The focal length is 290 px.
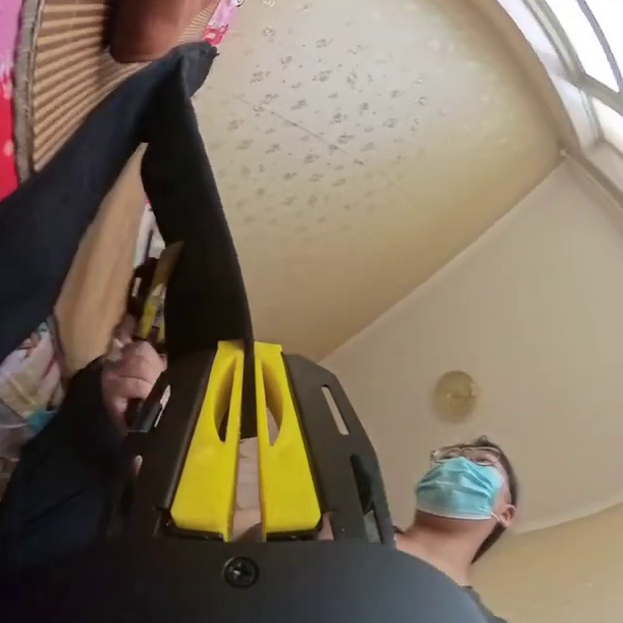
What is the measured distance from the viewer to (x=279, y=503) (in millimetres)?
60

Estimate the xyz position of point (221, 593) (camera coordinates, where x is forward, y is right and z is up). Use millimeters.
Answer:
(34, -14, -51)

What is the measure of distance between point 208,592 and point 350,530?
0.115ft

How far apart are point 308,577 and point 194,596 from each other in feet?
0.073

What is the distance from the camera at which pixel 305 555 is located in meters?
0.044

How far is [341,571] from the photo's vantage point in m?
0.042

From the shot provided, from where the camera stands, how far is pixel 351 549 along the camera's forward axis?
0.153 feet

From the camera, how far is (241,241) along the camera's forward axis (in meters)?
2.073

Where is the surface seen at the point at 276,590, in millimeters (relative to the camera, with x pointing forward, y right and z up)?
(37, -4, -51)

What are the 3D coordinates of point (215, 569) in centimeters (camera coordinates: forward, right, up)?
(3.8, -1.6, -4.8)

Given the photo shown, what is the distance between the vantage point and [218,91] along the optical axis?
4.102 ft

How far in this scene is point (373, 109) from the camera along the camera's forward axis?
1.460 m

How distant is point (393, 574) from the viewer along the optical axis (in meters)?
0.043

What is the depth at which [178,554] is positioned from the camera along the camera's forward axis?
3.9 centimetres
